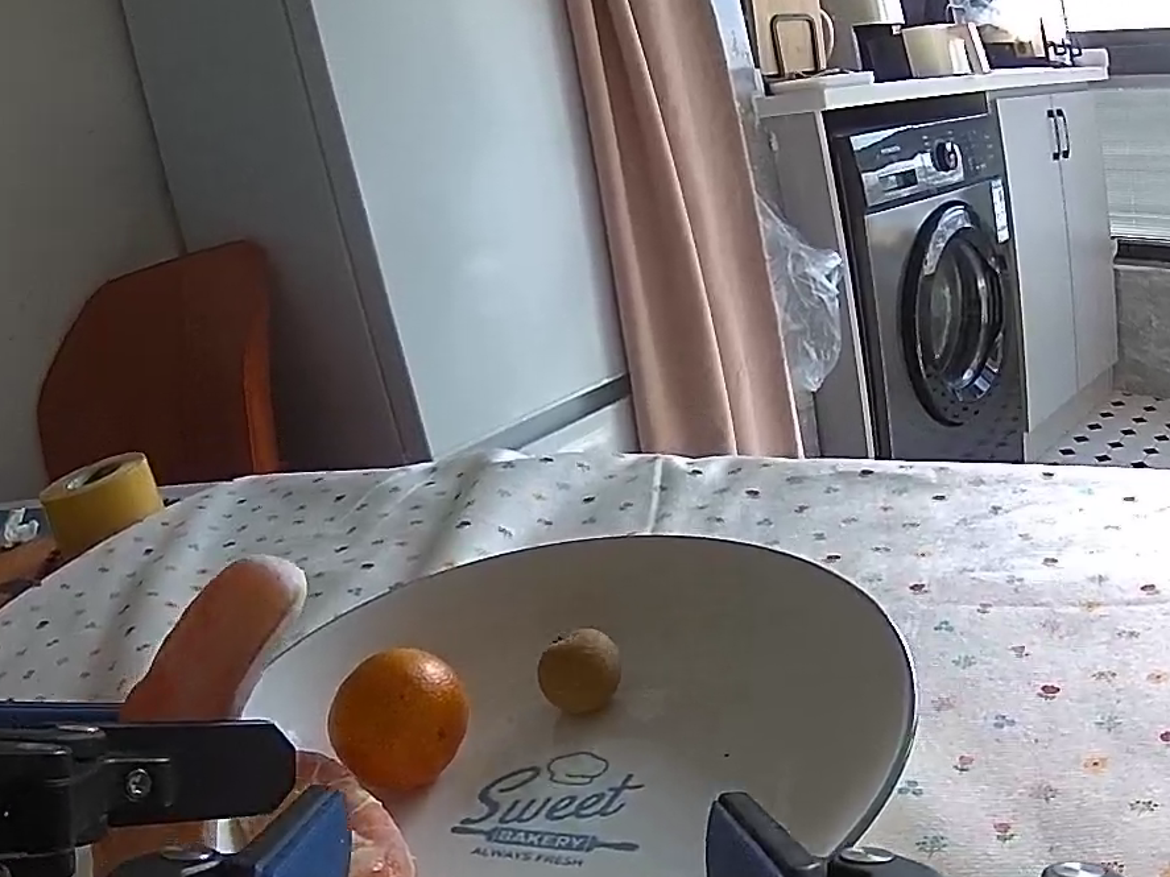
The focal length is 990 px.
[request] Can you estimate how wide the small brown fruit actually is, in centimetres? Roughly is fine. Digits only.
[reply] 3
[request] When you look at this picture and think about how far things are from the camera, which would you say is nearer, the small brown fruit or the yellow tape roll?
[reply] small brown fruit
